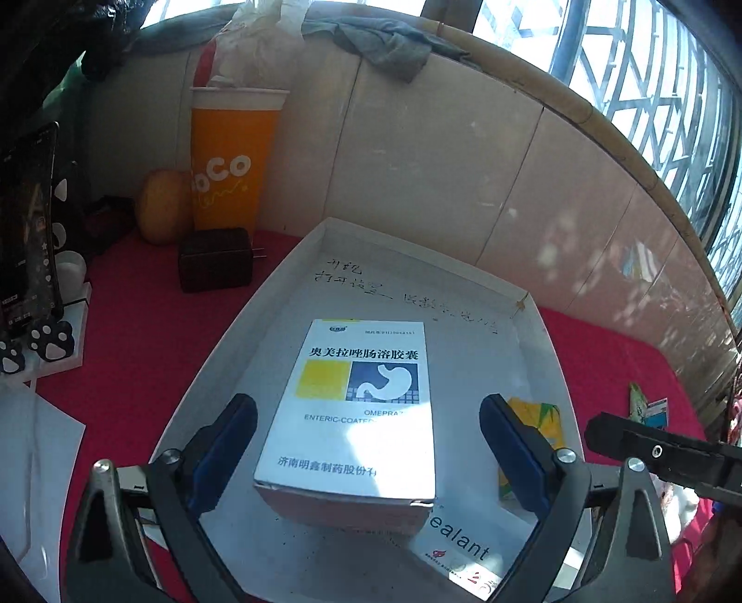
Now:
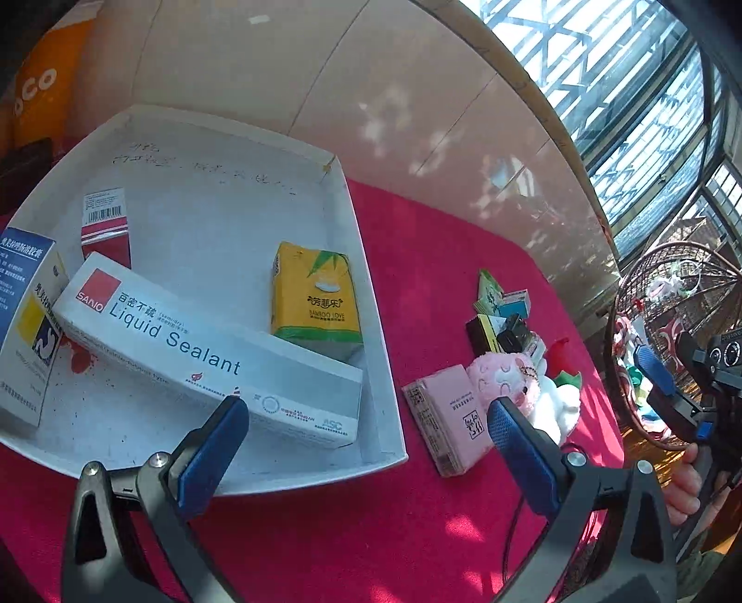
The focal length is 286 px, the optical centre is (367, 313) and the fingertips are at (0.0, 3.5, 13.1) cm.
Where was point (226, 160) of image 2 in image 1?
[429, 291]
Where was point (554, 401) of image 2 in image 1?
[680, 501]
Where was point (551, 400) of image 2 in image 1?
[678, 501]
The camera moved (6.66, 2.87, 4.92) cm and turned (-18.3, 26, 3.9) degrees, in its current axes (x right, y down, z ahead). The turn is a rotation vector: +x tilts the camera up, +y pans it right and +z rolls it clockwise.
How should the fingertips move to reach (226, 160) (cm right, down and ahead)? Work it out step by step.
Match in image 1: (429, 291)
Lens distortion: too large to triangulate
Depth by eye ≈ 23.8 cm
Right of the camera ≈ -14.6 cm
Down from the camera ≈ -15.8 cm
From the fingertips = (right, down, depth) - fingertips = (-14.6, -15.8, 23.8) - (0.0, 3.5, 13.1) = (-14.6, -19.3, 10.7) cm
Between the fingers? no
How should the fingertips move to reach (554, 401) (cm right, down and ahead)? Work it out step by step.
Match in image 1: (680, 501)
Lens distortion: too large to triangulate
Depth by eye ≈ 23.1 cm
Right of the camera ≈ 18.6 cm
Down from the camera ≈ 8.8 cm
From the fingertips = (right, down, depth) - fingertips = (18.6, 8.8, 23.1) - (0.0, 3.5, 13.1) = (18.6, 5.3, 10.0) cm
Between the fingers? no
